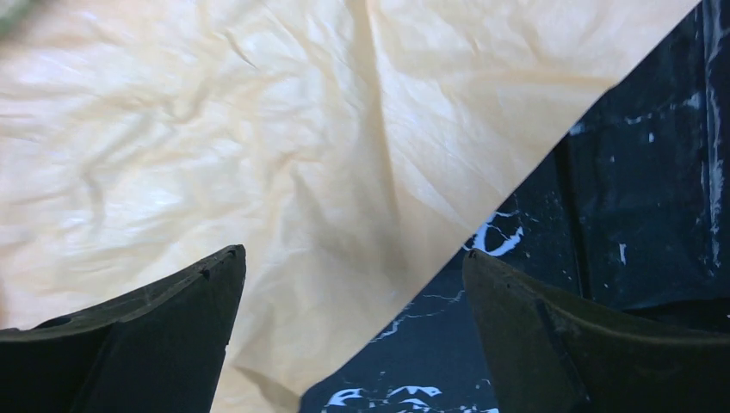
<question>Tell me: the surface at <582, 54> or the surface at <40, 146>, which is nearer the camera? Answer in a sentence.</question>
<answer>The surface at <582, 54> sits closer.</answer>
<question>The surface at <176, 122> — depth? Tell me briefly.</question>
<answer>About 21.3 centimetres.</answer>
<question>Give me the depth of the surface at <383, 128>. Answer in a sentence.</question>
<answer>It's about 20.2 centimetres away.</answer>
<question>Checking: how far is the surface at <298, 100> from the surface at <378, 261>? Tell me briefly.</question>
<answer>Around 10.4 centimetres, point to point.</answer>
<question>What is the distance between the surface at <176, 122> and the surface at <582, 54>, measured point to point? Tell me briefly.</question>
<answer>Around 21.9 centimetres, point to point.</answer>
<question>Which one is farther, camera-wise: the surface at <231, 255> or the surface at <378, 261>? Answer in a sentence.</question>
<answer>I'd go with the surface at <378, 261>.</answer>
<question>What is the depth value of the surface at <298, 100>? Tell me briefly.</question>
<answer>20.3 centimetres, roughly.</answer>
